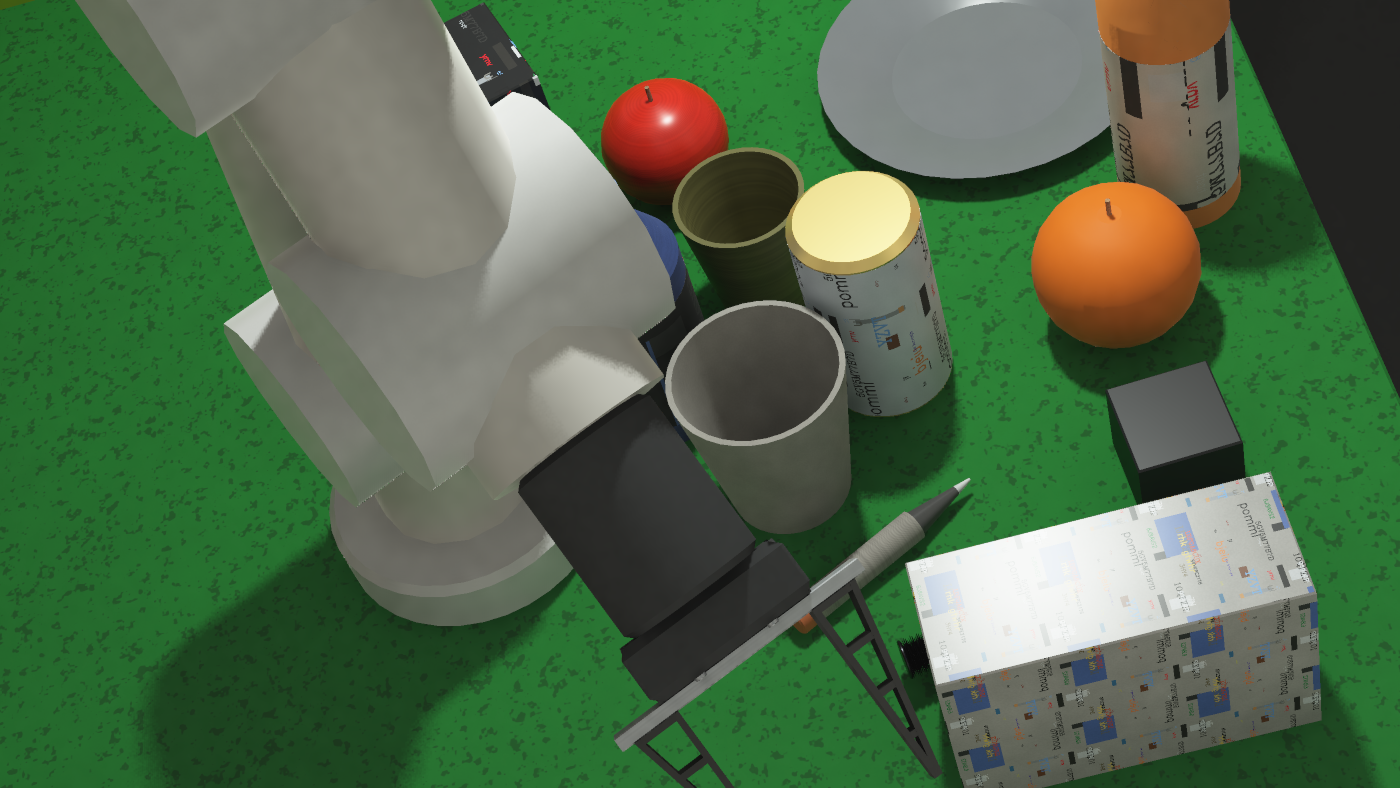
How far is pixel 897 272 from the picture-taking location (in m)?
1.135

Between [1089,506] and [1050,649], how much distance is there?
0.592 ft

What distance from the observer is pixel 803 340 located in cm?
116.7

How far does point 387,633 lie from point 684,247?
0.278 meters

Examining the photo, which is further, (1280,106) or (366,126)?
(1280,106)

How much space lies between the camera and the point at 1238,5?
2.274m

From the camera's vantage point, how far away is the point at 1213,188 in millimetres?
1232

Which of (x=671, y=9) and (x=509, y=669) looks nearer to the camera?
(x=509, y=669)

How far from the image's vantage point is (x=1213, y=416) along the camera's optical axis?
111.9 cm

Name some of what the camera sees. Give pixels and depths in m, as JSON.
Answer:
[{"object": "plate", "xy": [964, 82], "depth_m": 1.347}, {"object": "cup", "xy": [742, 213], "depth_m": 1.277}]

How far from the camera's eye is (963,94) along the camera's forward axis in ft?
4.402

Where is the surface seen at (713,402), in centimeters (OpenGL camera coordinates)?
(0.7, -0.4, -118.4)

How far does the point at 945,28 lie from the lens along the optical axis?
1.377m

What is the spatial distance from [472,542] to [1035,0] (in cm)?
47.0

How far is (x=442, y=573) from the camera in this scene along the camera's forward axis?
1177mm

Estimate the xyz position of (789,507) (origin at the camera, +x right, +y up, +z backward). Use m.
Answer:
(0.044, -0.056, -1.164)

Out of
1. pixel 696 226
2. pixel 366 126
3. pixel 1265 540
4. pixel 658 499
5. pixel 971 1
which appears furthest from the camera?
pixel 971 1

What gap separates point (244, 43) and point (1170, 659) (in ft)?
1.553
